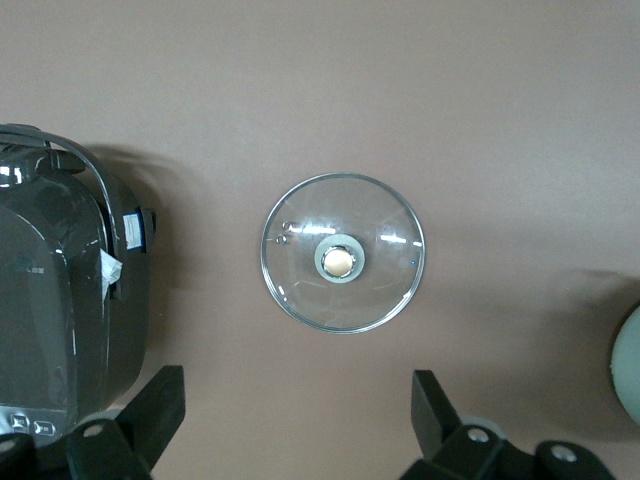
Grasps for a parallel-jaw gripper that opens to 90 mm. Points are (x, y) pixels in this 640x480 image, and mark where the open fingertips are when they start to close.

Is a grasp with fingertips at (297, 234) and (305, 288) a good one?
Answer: No

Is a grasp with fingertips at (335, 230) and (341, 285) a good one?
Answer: Yes

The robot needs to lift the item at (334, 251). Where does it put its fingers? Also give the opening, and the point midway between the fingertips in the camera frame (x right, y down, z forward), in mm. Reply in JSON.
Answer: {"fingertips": [[308, 251], [370, 264]], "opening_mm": 89, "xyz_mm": [23, 19, 545]}

